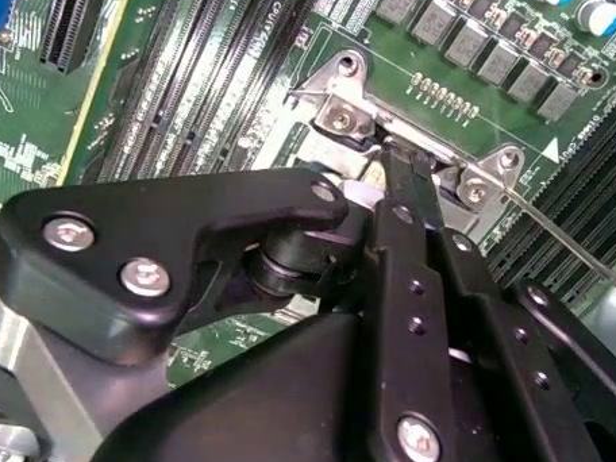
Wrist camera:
### Which object lies further away from the lens, the spot at pixel (249,2) or the spot at pixel (458,288)?
Options: the spot at pixel (458,288) | the spot at pixel (249,2)
the spot at pixel (249,2)

### Which object lies further away from the lens, the spot at pixel (123,400) or the spot at pixel (509,203)?
Options: the spot at pixel (123,400) | the spot at pixel (509,203)
the spot at pixel (509,203)

### Which object lies further away from the lens, the spot at pixel (319,288) or the spot at pixel (462,116)?
Options: the spot at pixel (462,116) | the spot at pixel (319,288)
the spot at pixel (462,116)

### What's the camera depth reading for the spot at pixel (201,153)?
Options: 15.9 centimetres | 8.0 centimetres
15.9 centimetres

### Could you tell me how far apart the spot at pixel (458,288) and the spot at pixel (509,203) really are?
Options: 2.1 centimetres | 6.8 centimetres | 3.8 centimetres
6.8 centimetres

### If you stretched a string from the spot at pixel (249,2) straight to the spot at pixel (123,400), how long would it be?
Options: 10.4 centimetres | 17.4 centimetres
10.4 centimetres

### How far is the spot at pixel (201,153) to the spot at pixel (319,288)?
Options: 1.0 centimetres | 6.5 centimetres | 1.9 centimetres | 3.5 centimetres
6.5 centimetres

